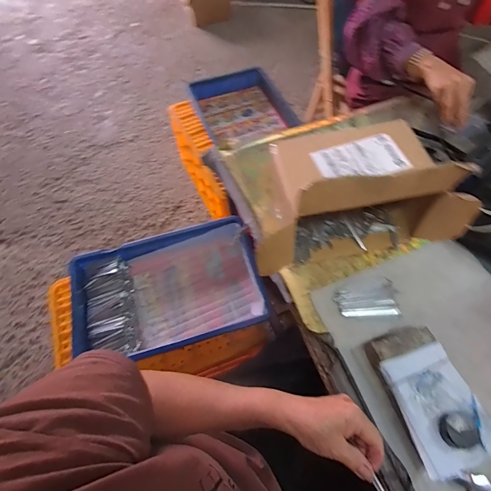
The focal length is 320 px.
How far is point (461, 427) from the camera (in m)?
0.376
